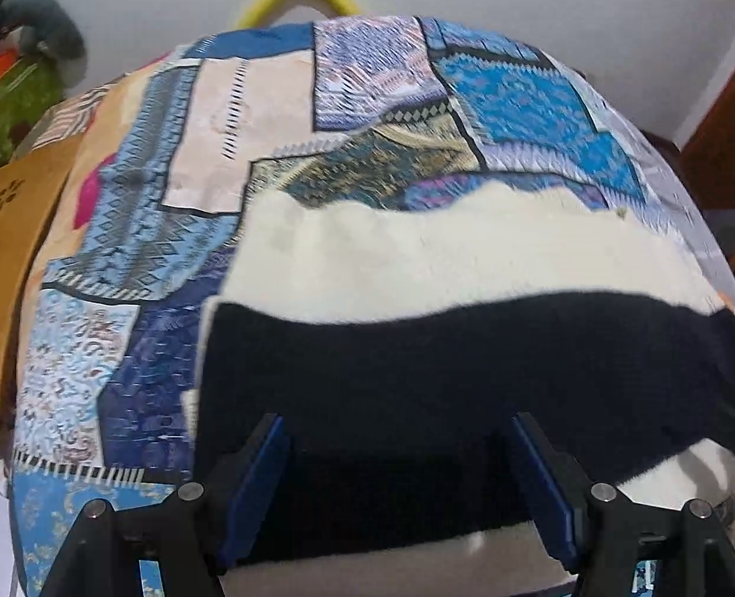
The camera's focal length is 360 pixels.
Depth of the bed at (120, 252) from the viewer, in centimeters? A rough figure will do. 27 cm.
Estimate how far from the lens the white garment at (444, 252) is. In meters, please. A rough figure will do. 0.20 m.
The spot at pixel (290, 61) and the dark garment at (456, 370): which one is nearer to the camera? The dark garment at (456, 370).
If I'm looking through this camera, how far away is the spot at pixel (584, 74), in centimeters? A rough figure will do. 122 cm.
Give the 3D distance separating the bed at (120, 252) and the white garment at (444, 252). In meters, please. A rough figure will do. 0.28 m.
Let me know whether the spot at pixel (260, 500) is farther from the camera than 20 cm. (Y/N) N.
